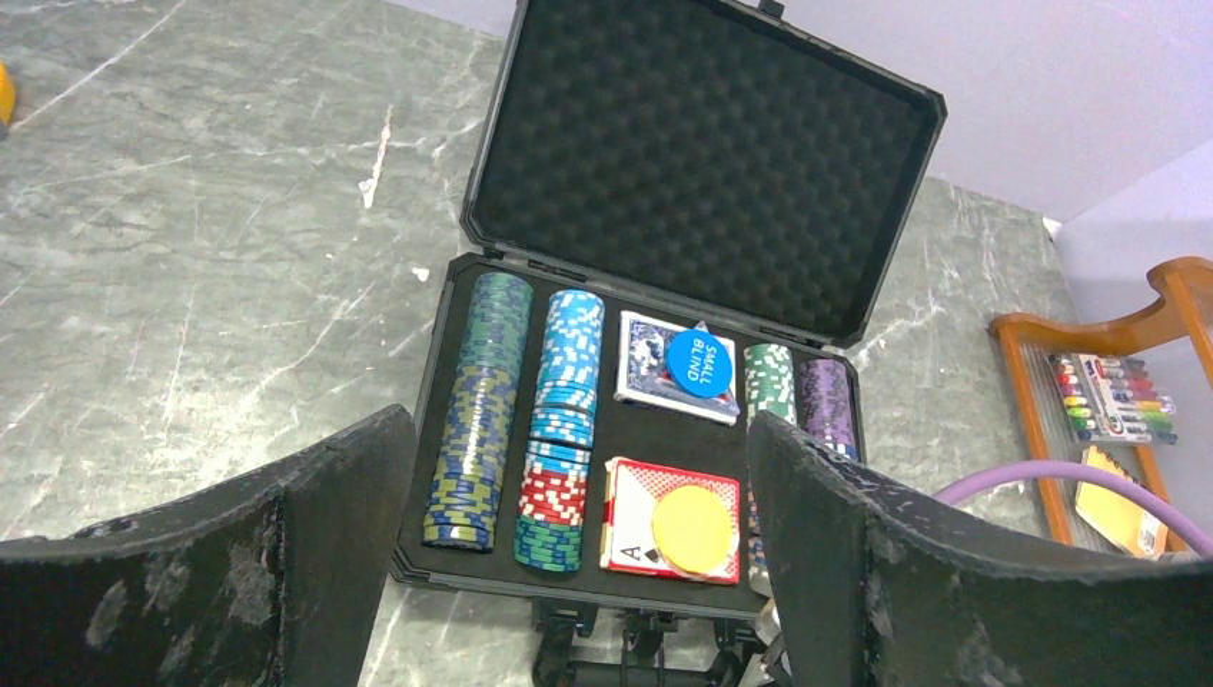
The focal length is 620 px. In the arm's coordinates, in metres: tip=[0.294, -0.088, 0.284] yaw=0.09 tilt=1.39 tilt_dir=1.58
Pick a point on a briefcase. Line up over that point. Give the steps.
Briefcase: at (701, 156)
Spot straight below the gripper: (436, 556)
Offset right in the picture ≈ 0.145 m
Offset up in the picture ≈ 0.284 m
Picture right, in the arm's axes = (cos(yaw), sin(yaw)) = (cos(0.09), sin(0.09)) = (0.996, 0.090)
Picture up, in the arm's axes = (-sin(yaw), cos(yaw)) = (-0.090, 0.996)
Move = offset right × picture right + offset up × picture up = 0.145 × (0.996, 0.090) + 0.284 × (-0.090, 0.996) = (0.119, 0.296) m
New position = tip + move = (0.294, -0.088) + (0.119, 0.296) = (0.413, 0.208) m
Distance to move = √(0.119² + 0.296²) = 0.319 m
Lined up already (within 0.02 m)? 0.319 ≥ 0.02, so no
